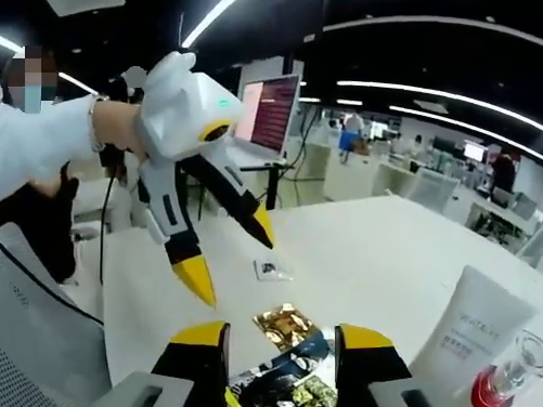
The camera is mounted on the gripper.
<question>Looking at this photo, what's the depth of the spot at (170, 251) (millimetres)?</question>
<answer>Estimated at 165 mm.</answer>
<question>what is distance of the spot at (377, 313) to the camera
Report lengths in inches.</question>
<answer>It's roughly 11.6 in from the lens.</answer>
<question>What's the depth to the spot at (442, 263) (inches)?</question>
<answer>Estimated at 17.5 in.</answer>
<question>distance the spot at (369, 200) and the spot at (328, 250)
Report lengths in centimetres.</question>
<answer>I get 48.5 cm.</answer>
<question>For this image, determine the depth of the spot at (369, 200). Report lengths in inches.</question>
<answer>Estimated at 33.5 in.</answer>
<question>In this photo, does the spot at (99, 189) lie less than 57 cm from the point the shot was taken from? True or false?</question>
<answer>false</answer>
